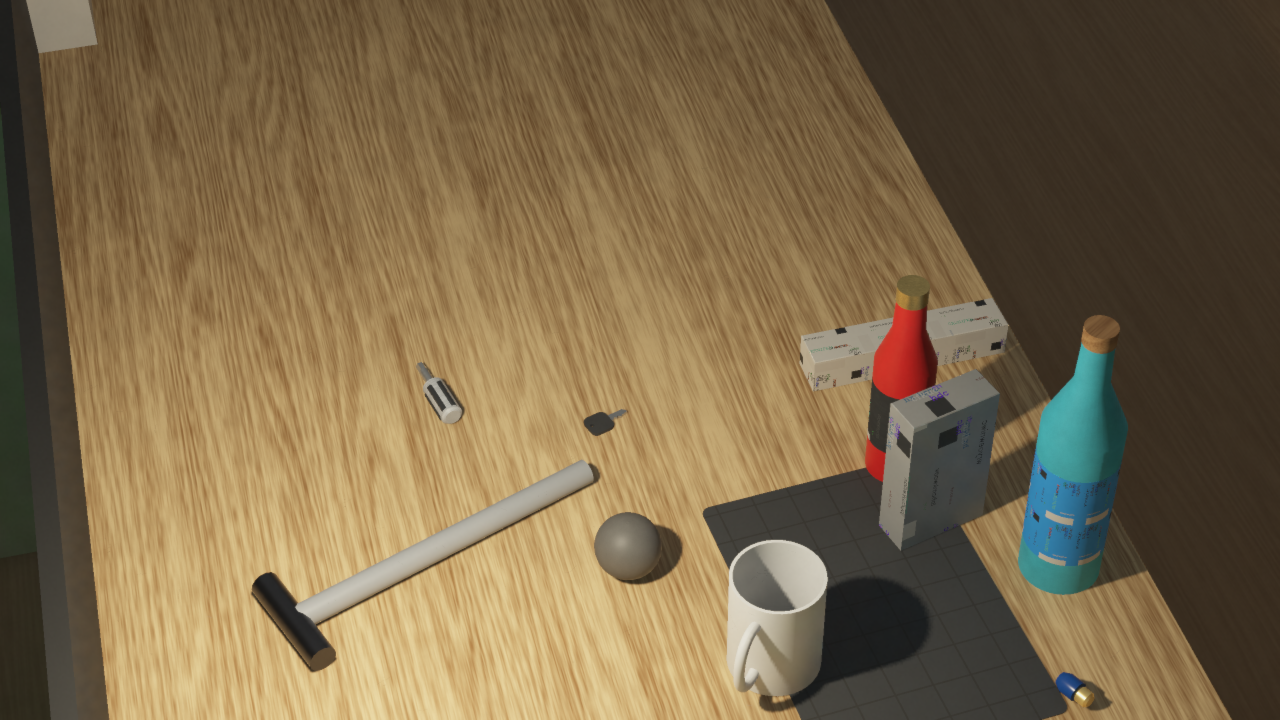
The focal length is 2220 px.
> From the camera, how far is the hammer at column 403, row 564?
2.06 meters
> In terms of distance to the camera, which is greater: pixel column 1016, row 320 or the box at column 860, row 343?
pixel column 1016, row 320
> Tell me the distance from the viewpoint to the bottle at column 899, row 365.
2.06 meters
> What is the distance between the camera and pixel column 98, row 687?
1.91 meters
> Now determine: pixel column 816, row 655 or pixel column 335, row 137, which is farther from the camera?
pixel column 335, row 137
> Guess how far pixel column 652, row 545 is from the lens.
2.04 meters
